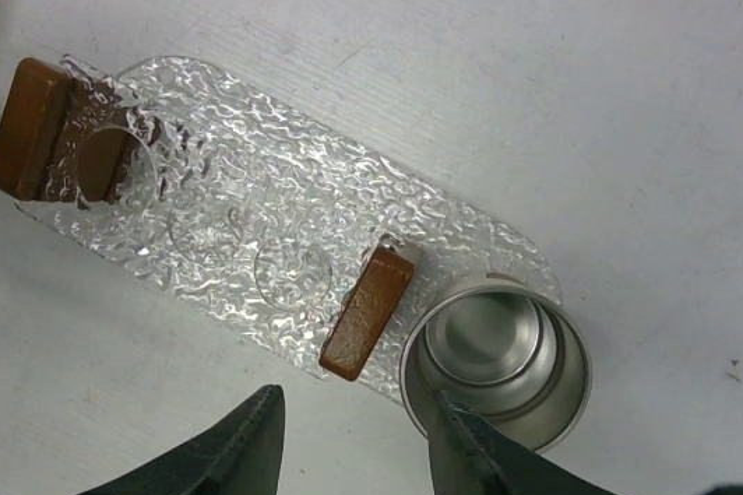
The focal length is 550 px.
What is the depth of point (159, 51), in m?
0.299
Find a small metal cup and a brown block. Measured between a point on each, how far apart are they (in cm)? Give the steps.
Small metal cup: pixel (496, 344), depth: about 30.7 cm
Brown block: pixel (381, 285), depth: about 22.8 cm
Difference across the image: about 7.1 cm
Depth difference = 30.7 - 22.8 = 7.9 cm
Straight-line distance = sqrt(difference across the image^2 + depth difference^2) = sqrt(7.1^2 + 7.9^2) = 10.6 cm
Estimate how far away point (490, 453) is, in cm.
9.6
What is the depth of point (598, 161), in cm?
28.1
